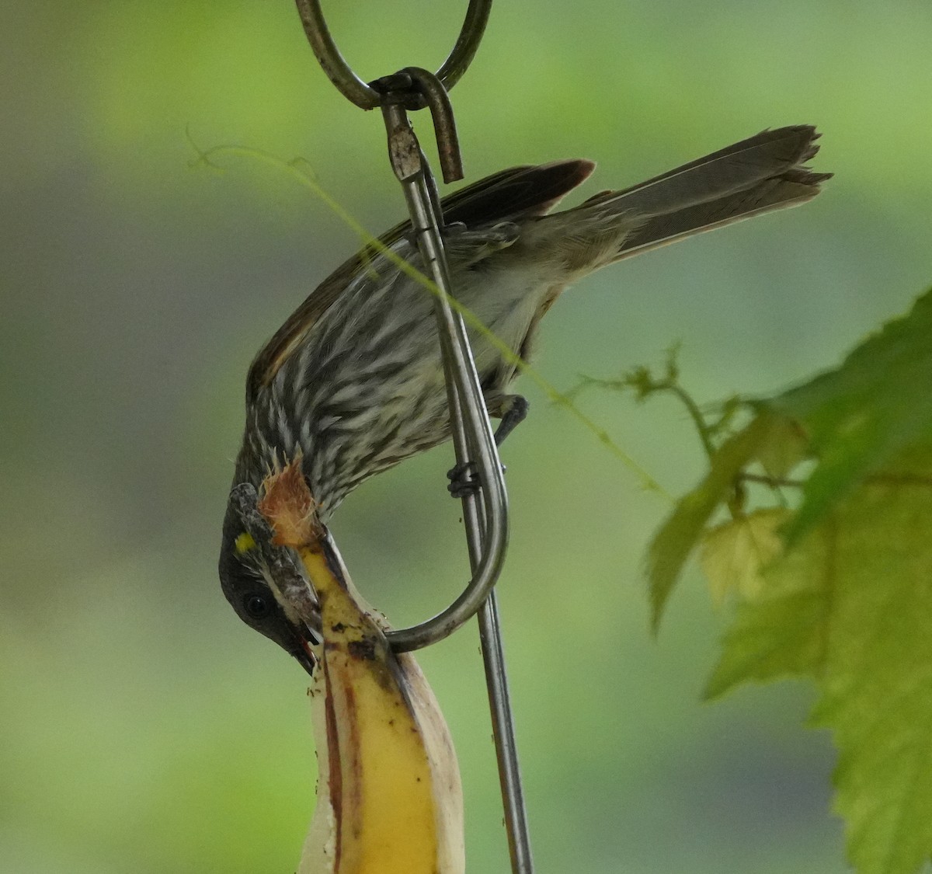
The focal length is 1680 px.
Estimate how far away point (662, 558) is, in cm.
26.5
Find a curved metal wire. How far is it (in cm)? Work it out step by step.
Position in the image: (461, 397)
Opposite edges: (424, 71), (475, 611)
Size in pixels = sqrt((475 - 424)**2 + (611 - 71)**2) = 542 px
Real size ~ 12.4 cm
Distance from the camera = focal length * real size / size in pixels = 1680 * 12.4 / 542 = 38.4 cm
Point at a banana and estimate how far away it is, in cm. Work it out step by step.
Position in the image: (368, 724)
Opposite edges: (293, 464), (410, 872)
Size in pixels = sqrt((410 - 293)**2 + (872 - 464)**2) = 424 px
Real size ~ 9.2 cm
Distance from the camera = focal length * real size / size in pixels = 1680 * 9.2 / 424 = 36.5 cm
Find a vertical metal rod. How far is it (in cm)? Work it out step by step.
Position in the image: (503, 737)
Opposite edges: (489, 594), (523, 872)
Size in pixels = sqrt((523 - 489)**2 + (872 - 594)**2) = 280 px
Real size ~ 6.2 cm
Distance from the camera = focal length * real size / size in pixels = 1680 * 6.2 / 280 = 37.2 cm
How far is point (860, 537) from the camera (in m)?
0.263
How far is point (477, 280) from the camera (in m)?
0.533
